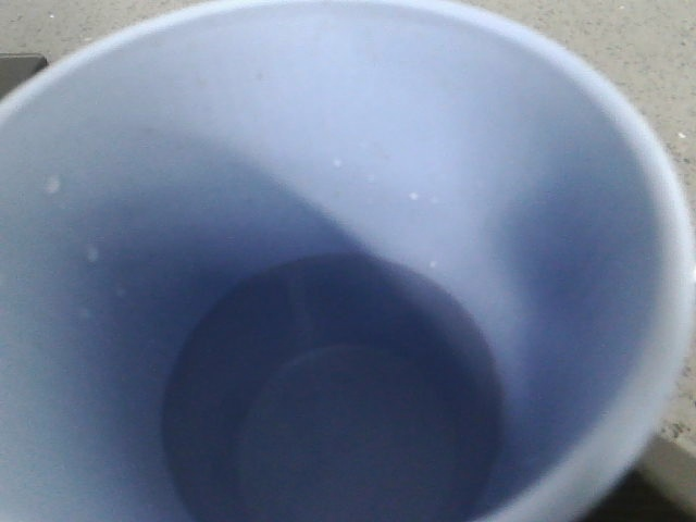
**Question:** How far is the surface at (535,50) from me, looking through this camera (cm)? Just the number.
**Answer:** 9

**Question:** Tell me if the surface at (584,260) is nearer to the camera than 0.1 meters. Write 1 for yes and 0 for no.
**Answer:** 1

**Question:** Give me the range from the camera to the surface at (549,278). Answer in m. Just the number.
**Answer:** 0.10

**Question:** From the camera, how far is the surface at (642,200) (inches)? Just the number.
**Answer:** 3

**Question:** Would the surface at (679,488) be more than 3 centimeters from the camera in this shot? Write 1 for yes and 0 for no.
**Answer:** 1

